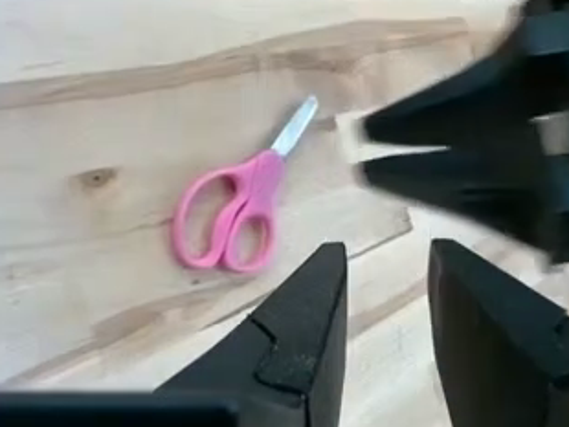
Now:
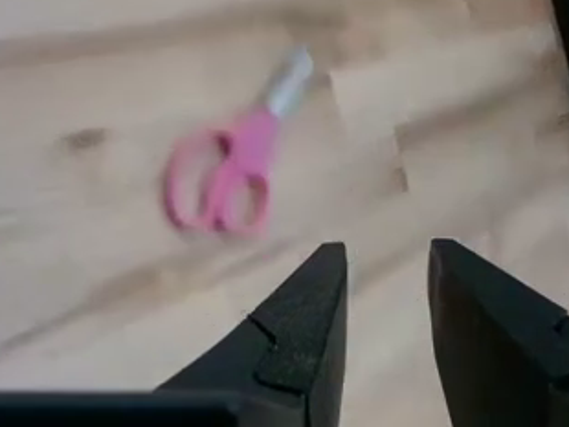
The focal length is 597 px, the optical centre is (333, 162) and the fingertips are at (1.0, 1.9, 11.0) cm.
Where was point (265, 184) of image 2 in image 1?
[269, 223]
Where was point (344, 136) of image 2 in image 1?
[348, 179]
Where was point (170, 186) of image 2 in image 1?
[177, 227]
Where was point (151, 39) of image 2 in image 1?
[162, 83]
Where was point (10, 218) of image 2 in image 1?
[20, 256]
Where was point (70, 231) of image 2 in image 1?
[79, 269]
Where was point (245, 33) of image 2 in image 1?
[253, 79]
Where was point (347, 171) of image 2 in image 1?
[351, 214]
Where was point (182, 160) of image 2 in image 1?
[190, 201]
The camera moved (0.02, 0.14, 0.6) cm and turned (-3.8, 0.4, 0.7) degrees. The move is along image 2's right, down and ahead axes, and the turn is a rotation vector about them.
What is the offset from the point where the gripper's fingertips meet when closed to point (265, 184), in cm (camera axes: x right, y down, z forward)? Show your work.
In image 1: (269, 223)
Lens distortion: small
Without the rotation = (269, 223) rotated by (3.8, -0.4, -0.7) degrees = (266, 184)
Parallax in x = 266 - 265 = 1 px, too small to triangulate
Estimated depth ≈ 31.9 cm
Right of the camera = (x - centre x) * depth / focal length = (265 - 333) * 31.9 / 597 = -3.6 cm
Down from the camera = (y - centre y) * depth / focal length = (184 - 162) * 31.9 / 597 = 1.2 cm
From the fingertips = (right, down, depth) - fingertips = (-3.6, 1.2, 31.9) - (1.0, 1.9, 11.0) = (-4.6, -0.7, 20.9) cm
Is that point where the fingertips would close? no
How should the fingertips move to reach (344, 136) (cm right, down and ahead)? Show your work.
In image 1: (348, 179)
Lens distortion: small
Without the rotation = (348, 179) rotated by (3.8, -0.4, -0.7) degrees = (344, 139)
Parallax in y = 139 - 136 = 3 px, too small to triangulate
Estimated depth ≈ 36.6 cm
Right of the camera = (x - centre x) * depth / focal length = (344 - 333) * 36.6 / 597 = 0.7 cm
Down from the camera = (y - centre y) * depth / focal length = (136 - 162) * 36.6 / 597 = -1.6 cm
From the fingertips = (right, down, depth) - fingertips = (0.7, -1.6, 36.6) - (1.0, 1.9, 11.0) = (-0.3, -3.5, 25.6) cm
Is that point where the fingertips would close? no
